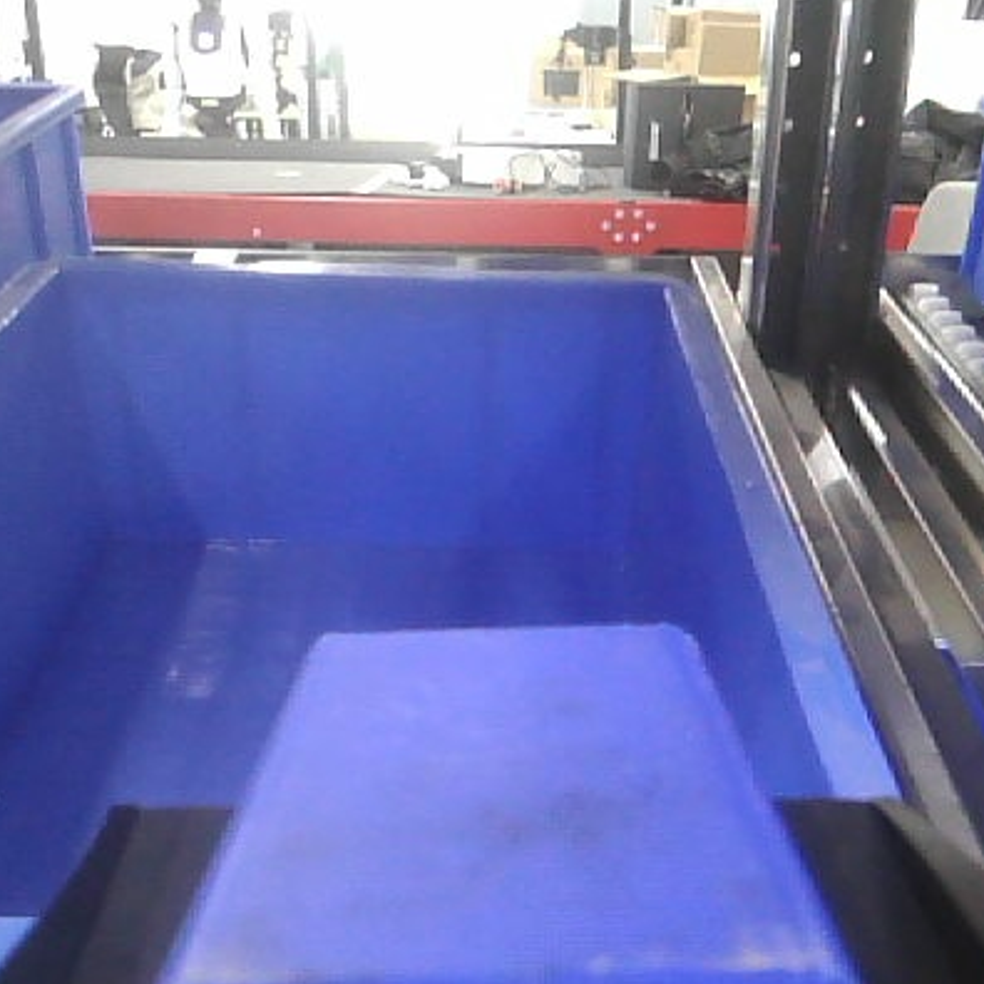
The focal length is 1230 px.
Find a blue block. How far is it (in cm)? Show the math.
Position in the image: (508, 940)
Edge pixels: (197, 906), (818, 906)
Size in the image = 818 - 197 = 621 px
Physical size: about 3.6 cm
Distance = focal length * physical size / size in the image = 1230 * 3.6 / 621 = 7.1 cm
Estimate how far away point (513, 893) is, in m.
0.07
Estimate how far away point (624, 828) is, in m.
0.08
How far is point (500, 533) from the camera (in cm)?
72.2
